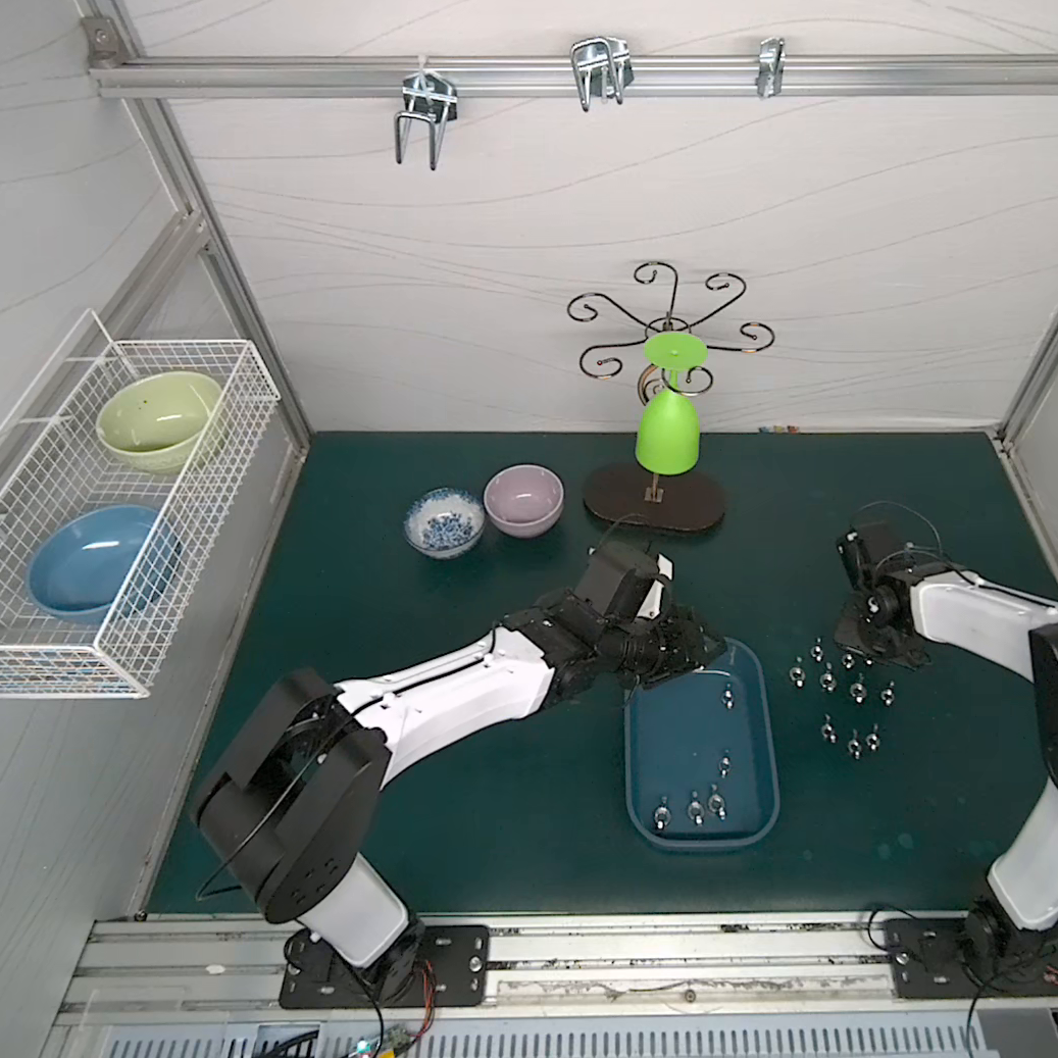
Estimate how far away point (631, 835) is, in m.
0.782
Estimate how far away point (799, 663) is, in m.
0.958
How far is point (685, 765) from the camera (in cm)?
87.9
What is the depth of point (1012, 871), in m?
0.641
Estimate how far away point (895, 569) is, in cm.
79.8
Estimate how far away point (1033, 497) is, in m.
1.218
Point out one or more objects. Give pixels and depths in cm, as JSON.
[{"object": "teal plastic storage box", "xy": [703, 744], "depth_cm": 89.6}, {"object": "black metal cup stand", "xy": [665, 489], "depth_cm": 113.7}, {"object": "pink bowl", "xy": [525, 501], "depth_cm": 110.3}, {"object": "green plastic goblet", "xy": [668, 421], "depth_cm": 92.7}, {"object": "aluminium front base rail", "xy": [846, 958], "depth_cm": 77.1}, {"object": "blue patterned small bowl", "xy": [441, 524], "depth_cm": 110.4}]
